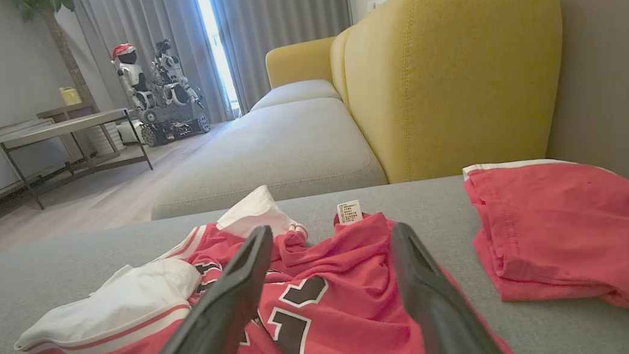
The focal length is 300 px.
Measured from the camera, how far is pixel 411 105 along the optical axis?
0.552 meters

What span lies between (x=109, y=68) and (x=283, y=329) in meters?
4.400

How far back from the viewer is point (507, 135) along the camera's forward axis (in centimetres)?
55.3

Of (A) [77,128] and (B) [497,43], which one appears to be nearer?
(B) [497,43]

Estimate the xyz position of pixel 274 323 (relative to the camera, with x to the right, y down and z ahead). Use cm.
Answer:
(-2.7, 10.1, 19.4)

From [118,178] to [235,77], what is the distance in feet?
6.357

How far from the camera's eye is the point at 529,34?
1.613ft

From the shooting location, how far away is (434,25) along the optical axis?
19.73 inches

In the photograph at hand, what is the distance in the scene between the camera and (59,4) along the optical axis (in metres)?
2.791

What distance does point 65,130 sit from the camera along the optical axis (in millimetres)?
1896

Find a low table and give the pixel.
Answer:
[68, 130]

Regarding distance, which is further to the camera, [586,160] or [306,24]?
[306,24]

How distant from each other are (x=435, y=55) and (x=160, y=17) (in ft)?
12.678

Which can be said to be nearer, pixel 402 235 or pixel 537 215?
pixel 402 235

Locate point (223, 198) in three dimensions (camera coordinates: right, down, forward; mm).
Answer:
(-202, 48, 664)

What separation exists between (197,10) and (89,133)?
1.740m

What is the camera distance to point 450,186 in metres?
0.418

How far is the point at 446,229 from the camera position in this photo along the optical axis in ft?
1.016

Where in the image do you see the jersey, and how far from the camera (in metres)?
(328,294), 0.216 metres
